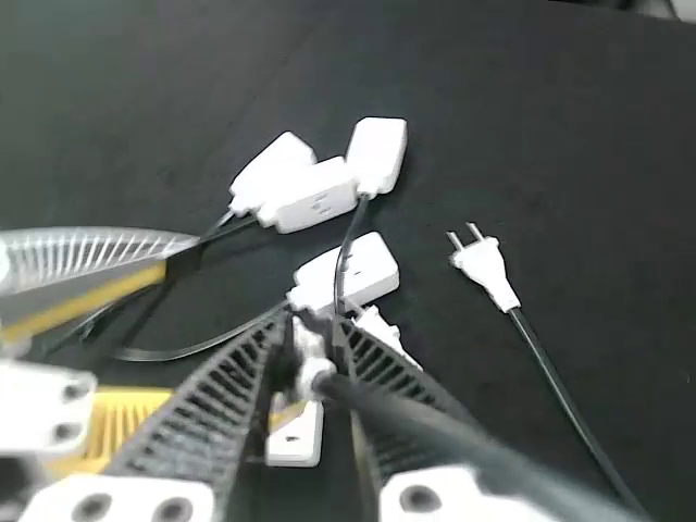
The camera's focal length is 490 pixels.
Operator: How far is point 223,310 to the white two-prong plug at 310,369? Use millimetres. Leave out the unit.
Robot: 170
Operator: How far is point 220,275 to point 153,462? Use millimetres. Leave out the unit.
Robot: 217
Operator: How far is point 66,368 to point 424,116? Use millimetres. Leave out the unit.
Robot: 264
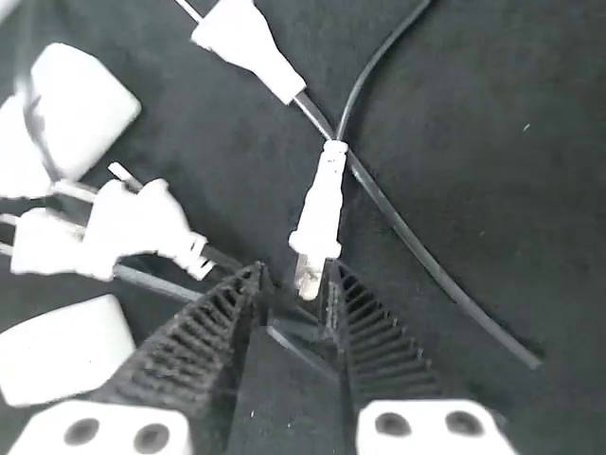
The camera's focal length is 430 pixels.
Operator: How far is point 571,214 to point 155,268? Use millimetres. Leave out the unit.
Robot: 155
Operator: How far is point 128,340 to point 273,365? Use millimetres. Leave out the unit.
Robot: 58
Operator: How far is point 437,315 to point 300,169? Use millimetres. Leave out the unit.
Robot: 75
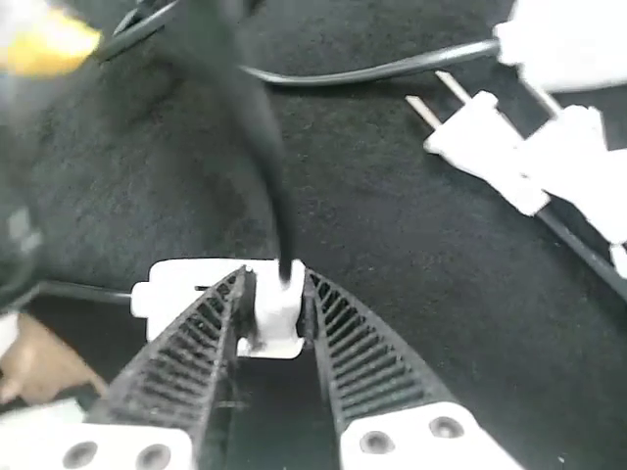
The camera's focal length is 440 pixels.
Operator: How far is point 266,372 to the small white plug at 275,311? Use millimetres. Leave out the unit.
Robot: 37
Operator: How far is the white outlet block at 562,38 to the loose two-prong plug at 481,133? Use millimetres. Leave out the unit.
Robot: 35
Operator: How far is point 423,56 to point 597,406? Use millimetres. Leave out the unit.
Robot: 120
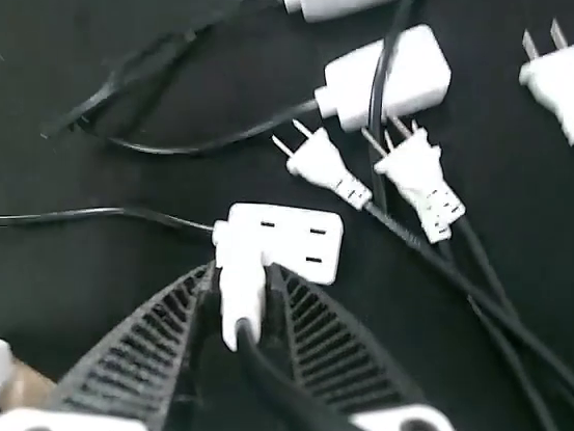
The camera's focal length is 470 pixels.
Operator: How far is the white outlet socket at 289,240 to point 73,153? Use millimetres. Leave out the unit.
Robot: 138
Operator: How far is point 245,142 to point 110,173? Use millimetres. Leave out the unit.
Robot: 75
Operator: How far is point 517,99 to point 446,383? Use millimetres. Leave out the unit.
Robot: 128
